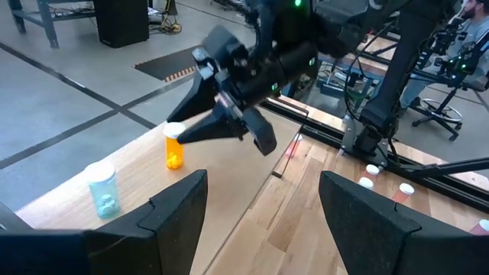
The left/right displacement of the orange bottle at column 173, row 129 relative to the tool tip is 10.2 centimeters to the left.
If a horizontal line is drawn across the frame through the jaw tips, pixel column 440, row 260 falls below it.
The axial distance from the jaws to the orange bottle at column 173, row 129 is 20.0 centimeters.
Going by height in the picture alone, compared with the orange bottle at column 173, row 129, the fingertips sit lower.
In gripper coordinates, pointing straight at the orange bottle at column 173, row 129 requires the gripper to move down.
